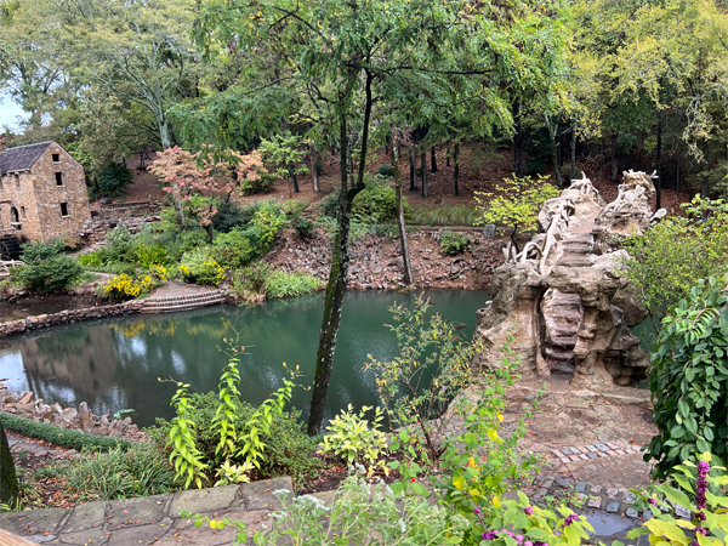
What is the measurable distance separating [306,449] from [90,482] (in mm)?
2009

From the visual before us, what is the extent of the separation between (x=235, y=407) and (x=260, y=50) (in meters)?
5.89

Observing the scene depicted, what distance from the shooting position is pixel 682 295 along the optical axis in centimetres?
668

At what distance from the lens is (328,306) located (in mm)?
6590

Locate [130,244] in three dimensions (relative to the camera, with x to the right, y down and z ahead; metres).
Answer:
(-10.24, -1.25, 20.28)

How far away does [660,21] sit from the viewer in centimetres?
1672

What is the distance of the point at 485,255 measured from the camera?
62.5ft

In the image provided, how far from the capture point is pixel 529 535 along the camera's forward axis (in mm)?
1647

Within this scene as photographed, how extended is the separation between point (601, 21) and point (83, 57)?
21733mm

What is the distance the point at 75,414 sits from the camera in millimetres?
7945

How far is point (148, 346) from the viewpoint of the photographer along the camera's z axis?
13477mm

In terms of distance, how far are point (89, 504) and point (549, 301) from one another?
7.56 metres

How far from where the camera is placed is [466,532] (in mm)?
2031

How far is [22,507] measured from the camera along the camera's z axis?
390cm

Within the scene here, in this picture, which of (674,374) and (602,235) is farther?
(602,235)

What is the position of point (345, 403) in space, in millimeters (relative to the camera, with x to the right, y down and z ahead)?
(-379, 2627, 9312)

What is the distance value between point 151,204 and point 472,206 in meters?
17.8

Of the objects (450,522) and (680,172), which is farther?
(680,172)

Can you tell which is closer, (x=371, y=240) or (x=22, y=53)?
(x=371, y=240)

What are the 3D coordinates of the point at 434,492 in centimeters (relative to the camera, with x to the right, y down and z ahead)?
(40, 123, 261)

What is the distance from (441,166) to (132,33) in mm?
16446

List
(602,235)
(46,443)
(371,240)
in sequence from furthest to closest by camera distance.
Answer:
(371,240) > (602,235) > (46,443)

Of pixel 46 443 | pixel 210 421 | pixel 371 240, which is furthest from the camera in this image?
pixel 371 240
